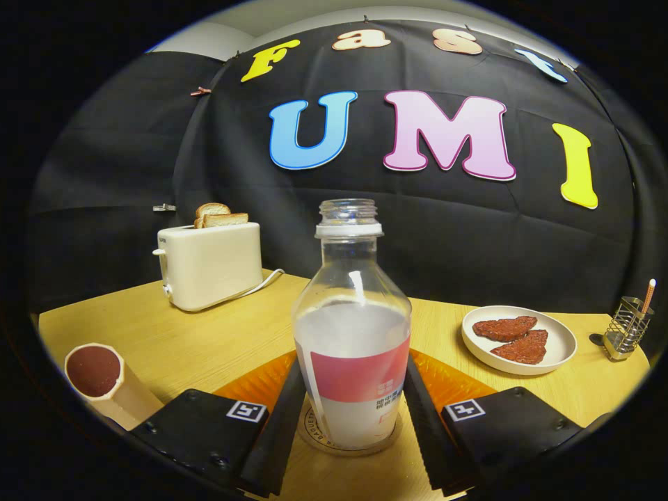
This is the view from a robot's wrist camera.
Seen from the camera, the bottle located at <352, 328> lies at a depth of 9.0 cm.
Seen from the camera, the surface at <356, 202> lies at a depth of 10.2 cm.
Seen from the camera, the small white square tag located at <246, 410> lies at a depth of 6.3 cm.
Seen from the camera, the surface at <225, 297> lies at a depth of 42.8 cm.
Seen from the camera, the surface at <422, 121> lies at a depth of 48.2 cm.
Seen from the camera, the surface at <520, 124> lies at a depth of 35.8 cm.
